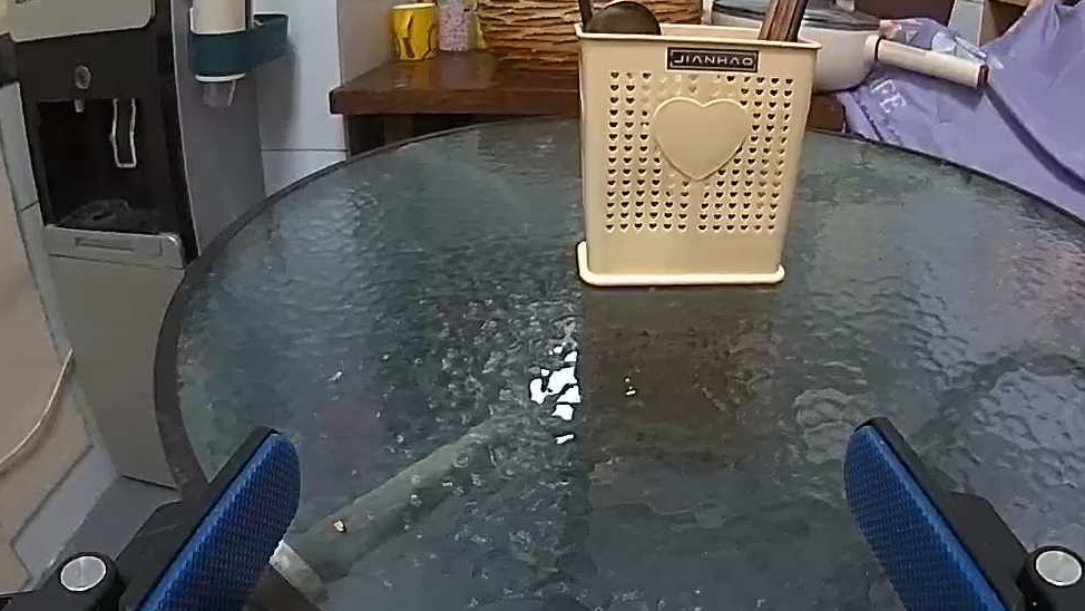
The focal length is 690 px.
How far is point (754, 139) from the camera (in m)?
0.393
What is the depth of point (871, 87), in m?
0.980
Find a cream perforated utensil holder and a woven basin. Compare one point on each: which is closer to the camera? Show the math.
Cream perforated utensil holder: at (695, 174), depth: about 39.7 cm
Woven basin: at (529, 25), depth: about 99.7 cm
Depths: 39.7 < 99.7
Closer to the camera: cream perforated utensil holder
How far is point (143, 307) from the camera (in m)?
0.912
